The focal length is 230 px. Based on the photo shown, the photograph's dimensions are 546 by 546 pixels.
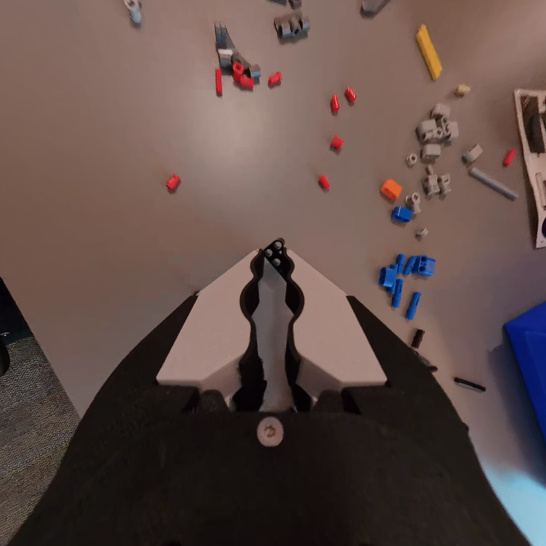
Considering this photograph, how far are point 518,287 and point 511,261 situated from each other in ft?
0.086

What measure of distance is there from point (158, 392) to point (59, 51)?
0.727 feet

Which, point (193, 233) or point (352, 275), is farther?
point (352, 275)

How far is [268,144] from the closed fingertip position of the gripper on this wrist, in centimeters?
8.5

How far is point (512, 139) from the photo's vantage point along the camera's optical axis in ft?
0.714

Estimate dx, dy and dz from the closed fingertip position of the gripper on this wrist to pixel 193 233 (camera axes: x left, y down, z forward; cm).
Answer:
(5.7, -1.3, 1.0)

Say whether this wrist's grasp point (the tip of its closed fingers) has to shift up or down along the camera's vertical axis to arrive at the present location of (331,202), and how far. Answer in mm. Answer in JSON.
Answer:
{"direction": "up", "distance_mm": 41}

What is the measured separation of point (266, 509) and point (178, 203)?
164 mm

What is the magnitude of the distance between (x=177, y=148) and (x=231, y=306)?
0.134 m

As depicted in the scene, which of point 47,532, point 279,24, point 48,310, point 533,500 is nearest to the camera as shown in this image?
point 47,532

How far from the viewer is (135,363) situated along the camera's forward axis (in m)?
0.067

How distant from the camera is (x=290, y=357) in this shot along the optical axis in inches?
2.91

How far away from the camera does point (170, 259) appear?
6.26 inches

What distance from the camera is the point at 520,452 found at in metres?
0.214

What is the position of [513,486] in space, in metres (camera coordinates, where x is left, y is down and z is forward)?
(-0.222, 0.196, 0.211)

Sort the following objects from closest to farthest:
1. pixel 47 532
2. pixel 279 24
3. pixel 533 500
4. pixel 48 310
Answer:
pixel 47 532 < pixel 48 310 < pixel 279 24 < pixel 533 500

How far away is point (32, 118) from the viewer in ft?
0.472

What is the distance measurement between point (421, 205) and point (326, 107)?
114 millimetres

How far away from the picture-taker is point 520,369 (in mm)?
214

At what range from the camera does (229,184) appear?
0.549ft

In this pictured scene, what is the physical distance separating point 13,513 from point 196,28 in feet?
4.591

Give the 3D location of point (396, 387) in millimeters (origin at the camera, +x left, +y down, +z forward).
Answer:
(-34, 31, 62)

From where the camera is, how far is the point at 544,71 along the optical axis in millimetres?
226

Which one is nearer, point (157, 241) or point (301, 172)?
point (157, 241)

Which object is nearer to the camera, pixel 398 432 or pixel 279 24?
pixel 398 432

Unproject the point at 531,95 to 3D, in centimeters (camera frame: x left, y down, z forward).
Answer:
(-25.1, -17.2, 22.2)

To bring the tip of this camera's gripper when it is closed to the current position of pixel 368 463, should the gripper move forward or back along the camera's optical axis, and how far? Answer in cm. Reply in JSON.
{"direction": "back", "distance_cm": 10.8}
